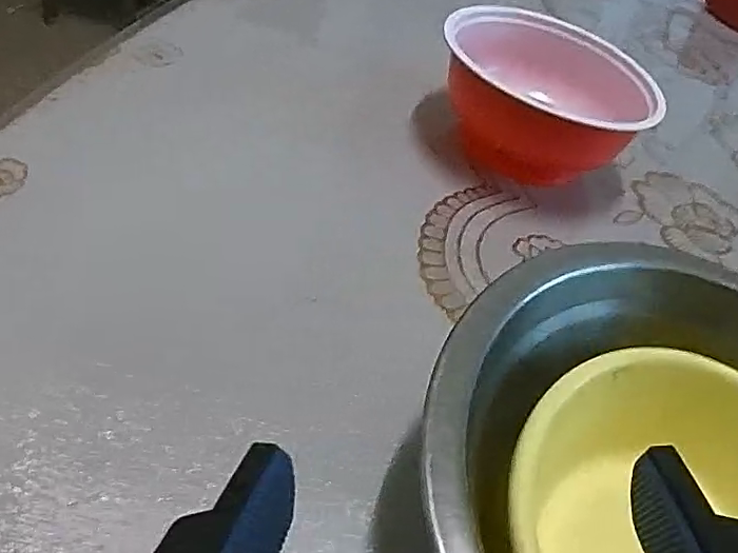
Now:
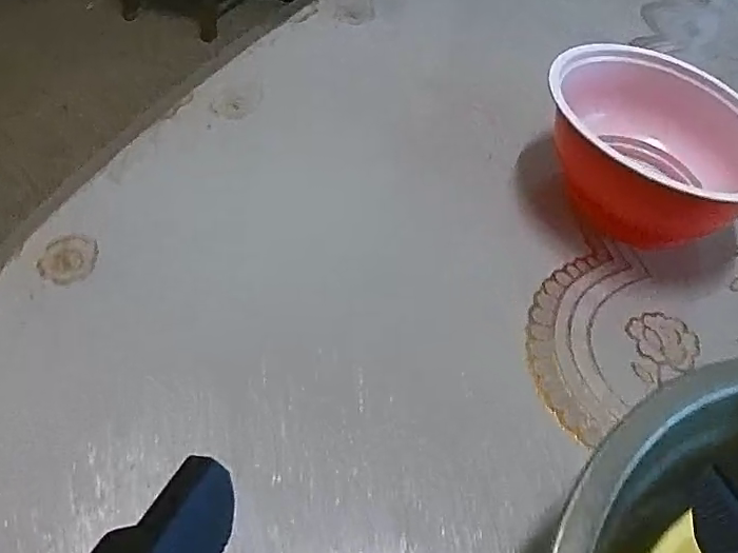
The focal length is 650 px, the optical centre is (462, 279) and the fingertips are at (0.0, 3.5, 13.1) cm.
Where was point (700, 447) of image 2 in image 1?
[582, 321]
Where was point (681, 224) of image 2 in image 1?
[566, 156]
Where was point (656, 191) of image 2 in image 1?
[539, 119]
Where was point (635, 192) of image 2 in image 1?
[520, 123]
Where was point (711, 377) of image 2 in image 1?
[587, 253]
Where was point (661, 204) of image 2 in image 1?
[545, 134]
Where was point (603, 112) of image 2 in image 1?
[495, 67]
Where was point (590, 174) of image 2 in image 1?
[479, 112]
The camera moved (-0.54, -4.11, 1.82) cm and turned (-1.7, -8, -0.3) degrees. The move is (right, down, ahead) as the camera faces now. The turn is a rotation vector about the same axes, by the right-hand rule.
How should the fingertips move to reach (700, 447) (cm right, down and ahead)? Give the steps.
Match in image 1: (582, 321)
Lens distortion: too large to triangulate
Depth by eye ≈ 17.3 cm
Right of the camera ≈ 6.8 cm
Down from the camera ≈ 4.8 cm
Offset = (right, down, depth) - fingertips = (6.8, 4.8, 17.3) - (0.0, 3.5, 13.1) = (6.8, 1.3, 4.2) cm
Would closing now pinch that exact spot? no
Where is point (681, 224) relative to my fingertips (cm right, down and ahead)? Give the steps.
Match in image 1: (566, 156)
Lens distortion: small
Without the rotation = (566, 156) rotated by (1.7, 8, 0.3) degrees = (664, 132)
Disparity in y = 132 - 224 = -92 px
Pixels from centre = 132 - 279 = -147 px
Depth = (focal length * move down - pixels from centre * move ahead) / disparity = (650 * (-4.11) - (-147) * 1.82) / (-92) = (-2671.5 - (-267.54)) / (-92) = -2403.96 / (-92) = 26.1 cm
Right of the camera ≈ 9.2 cm
Down from the camera ≈ -2.3 cm
Offset = (right, down, depth) - fingertips = (9.2, -2.3, 26.1) - (0.0, 3.5, 13.1) = (9.2, -5.8, 13.0) cm
Would closing now pinch that exact spot? no
